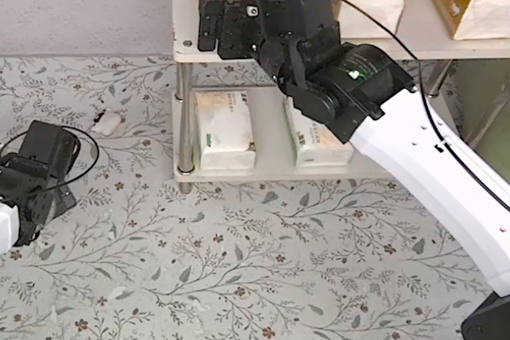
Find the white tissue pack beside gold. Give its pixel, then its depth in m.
(224, 126), 0.974 m
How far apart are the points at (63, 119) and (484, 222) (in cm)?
81.6
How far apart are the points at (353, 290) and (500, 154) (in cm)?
31.1
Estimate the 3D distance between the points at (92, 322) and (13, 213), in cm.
37.9
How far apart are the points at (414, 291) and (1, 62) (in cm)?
88.8
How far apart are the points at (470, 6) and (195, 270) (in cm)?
54.9
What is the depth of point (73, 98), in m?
1.180
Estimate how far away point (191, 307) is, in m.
0.903
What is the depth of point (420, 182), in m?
0.511
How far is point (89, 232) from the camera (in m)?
0.988
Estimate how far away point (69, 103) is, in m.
1.169
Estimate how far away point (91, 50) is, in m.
1.264
